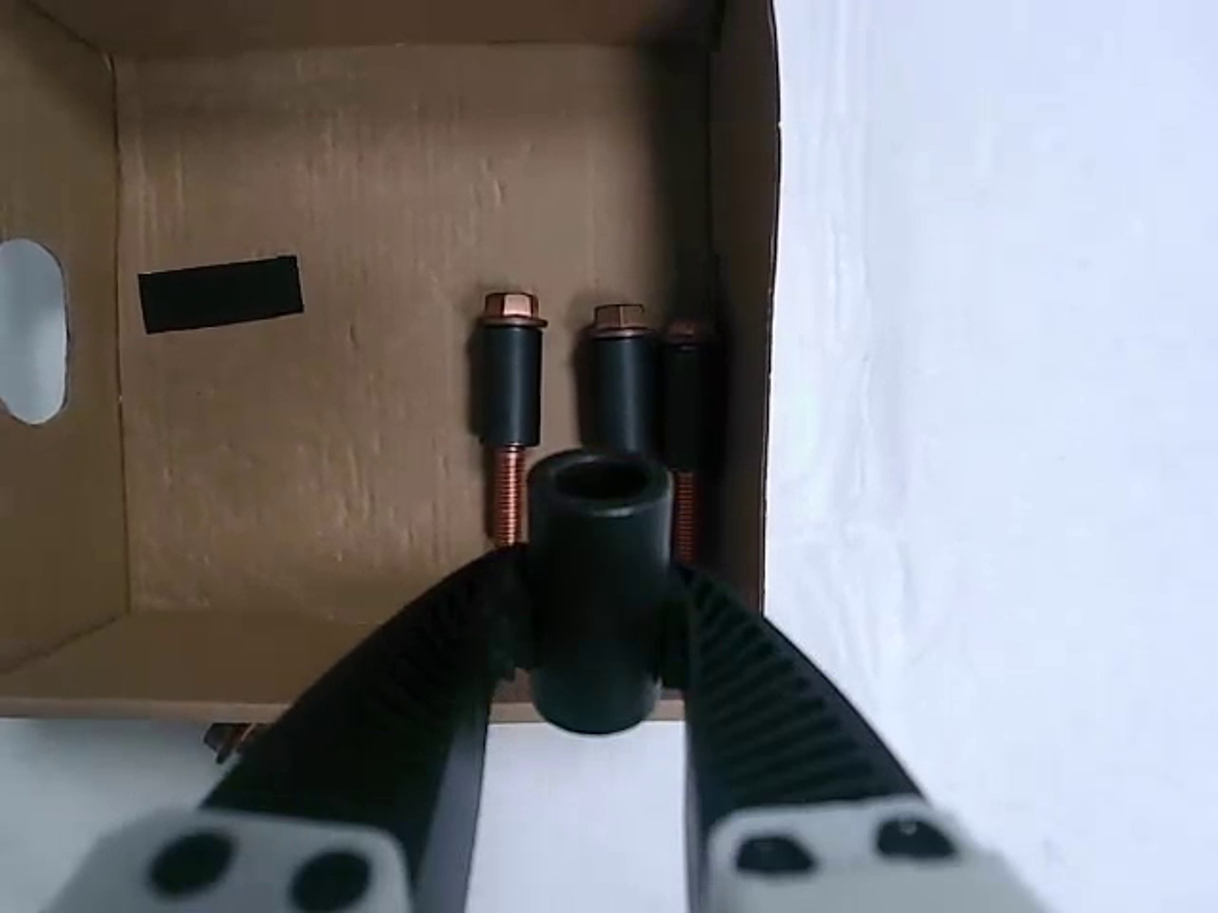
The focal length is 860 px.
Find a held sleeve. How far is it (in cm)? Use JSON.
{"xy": [600, 514], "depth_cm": 11.6}
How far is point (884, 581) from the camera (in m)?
0.253
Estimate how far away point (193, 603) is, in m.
0.259
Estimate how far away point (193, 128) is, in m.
0.250
